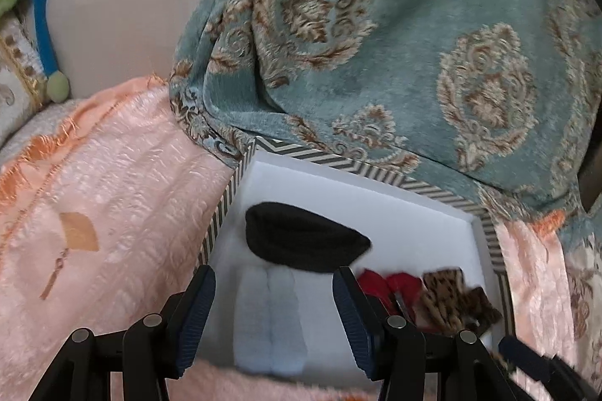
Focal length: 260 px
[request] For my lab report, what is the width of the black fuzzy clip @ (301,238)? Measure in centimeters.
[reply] approx. 5 cm
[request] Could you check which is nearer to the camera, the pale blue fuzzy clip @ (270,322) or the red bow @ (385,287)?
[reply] the pale blue fuzzy clip
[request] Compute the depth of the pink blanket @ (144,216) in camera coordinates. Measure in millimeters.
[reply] approx. 239 mm
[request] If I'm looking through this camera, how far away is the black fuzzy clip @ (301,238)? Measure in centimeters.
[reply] approx. 20 cm
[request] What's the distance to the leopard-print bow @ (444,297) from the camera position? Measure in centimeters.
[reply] approx. 19 cm
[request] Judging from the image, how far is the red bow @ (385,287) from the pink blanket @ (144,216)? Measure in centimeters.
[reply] approx. 24 cm
